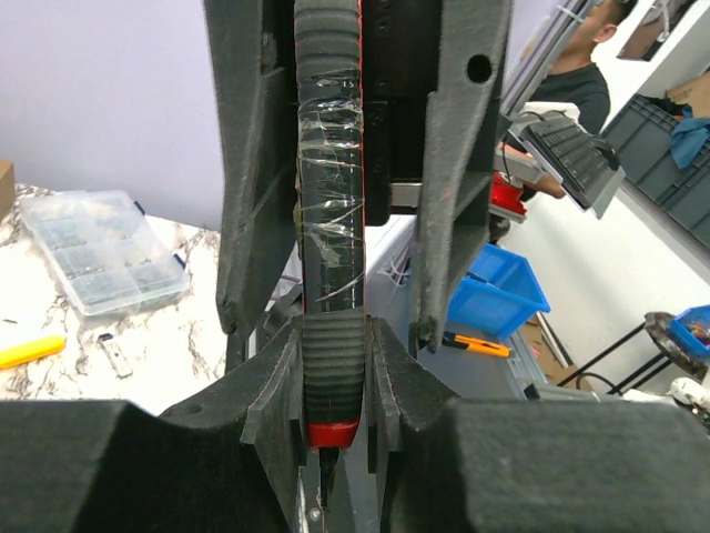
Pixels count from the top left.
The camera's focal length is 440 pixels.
Now find how far the surface at (170, 281) is from the surface at (377, 106). No need to be exact. Answer in a sentence.
In the real scene, the surface at (377, 106) and the surface at (170, 281) are separated by 493 mm, point to point.
Estimate the distance that separates the surface at (29, 200) and the surface at (574, 250). No need to be exact. Answer in a sentence.
The real-world distance between the surface at (29, 200) and the surface at (574, 250) is approximately 2560 mm.
how far between the surface at (73, 166) and the surface at (205, 179)
No need to be exact. Answer in a sentence.
The actual distance between the surface at (73, 166) and the surface at (205, 179) is close to 192 mm.
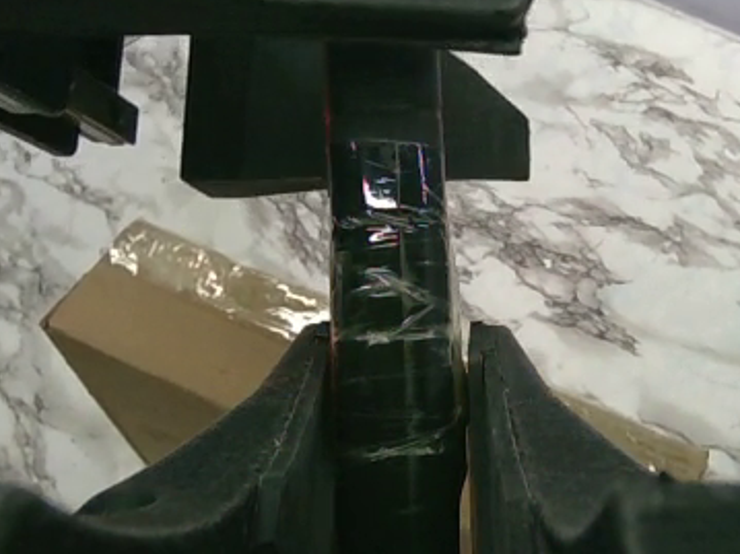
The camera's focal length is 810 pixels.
Now find how far the surface at (46, 534) is from the surface at (159, 211). No need to be exact. Answer in a sentence.
In the real scene, the surface at (159, 211) and the surface at (46, 534) are separated by 614 mm, point to point.
Estimate the distance that separates the surface at (398, 3) and the surface at (666, 336). No need to be exact. Answer in a sentence.
The real-world distance between the surface at (398, 3) and the surface at (666, 336) is approximately 461 mm.
how far between the surface at (157, 349) and the surface at (405, 414)
No need to be exact. Answer in a sentence.
The actual distance between the surface at (157, 349) and the surface at (405, 414) is close to 237 mm.
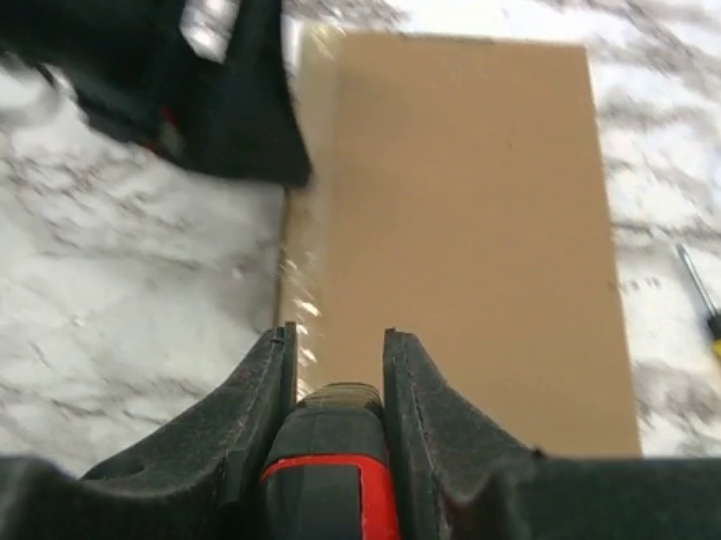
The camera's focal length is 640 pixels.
Now find how far the surface at (297, 430) is from the surface at (648, 296). No need to be exact. Answer in a sentence.
In the real scene, the surface at (648, 296) and the surface at (297, 430) are separated by 366 mm, point to point.
Estimate the distance that separates the surface at (559, 17) and the surface at (91, 57). No need to be exact. Answer in a sentence.
The real-world distance between the surface at (559, 17) and the surface at (91, 57) is approximately 373 mm.
how far between the surface at (311, 270) and the surface at (222, 459)
No need to be exact. Answer in a sentence.
The actual distance between the surface at (311, 270) and the surface at (222, 459) is close to 258 mm.
